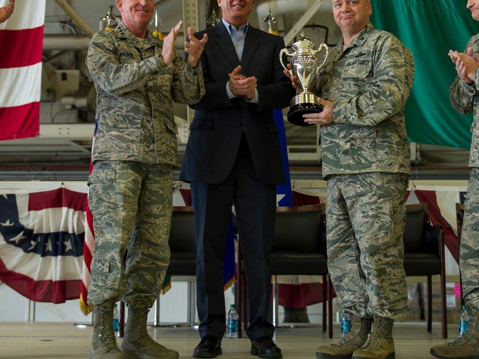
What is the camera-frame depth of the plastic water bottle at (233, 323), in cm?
427.3
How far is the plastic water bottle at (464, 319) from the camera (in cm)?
298.4
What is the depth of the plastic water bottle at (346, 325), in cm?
355.7
